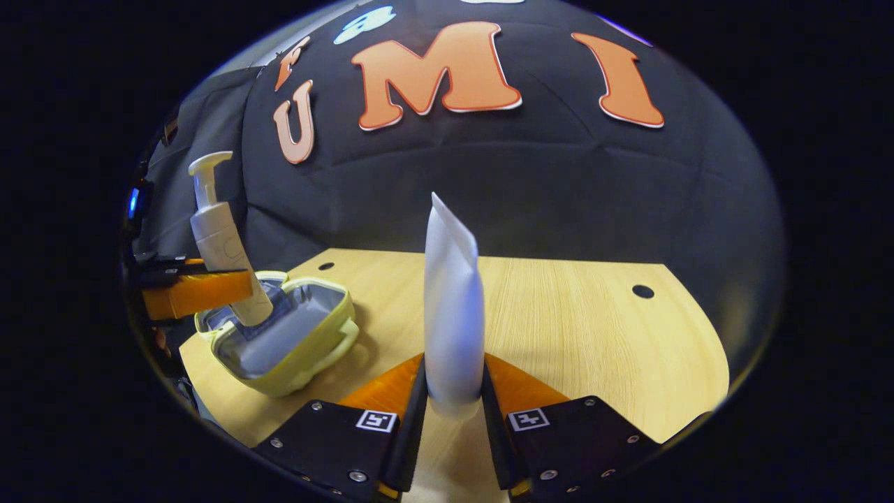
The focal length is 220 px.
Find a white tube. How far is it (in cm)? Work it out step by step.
Pixel: (455, 290)
Edge pixels: (424, 305), (483, 305)
Apparent size = 483 − 424 = 59 px
True size ≈ 2.8 cm
Distance from the camera = focal length × true size / apparent size = 220 × 2.8 / 59 = 10.4 cm
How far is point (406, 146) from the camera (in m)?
0.401
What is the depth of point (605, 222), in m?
0.372
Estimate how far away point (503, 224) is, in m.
0.462
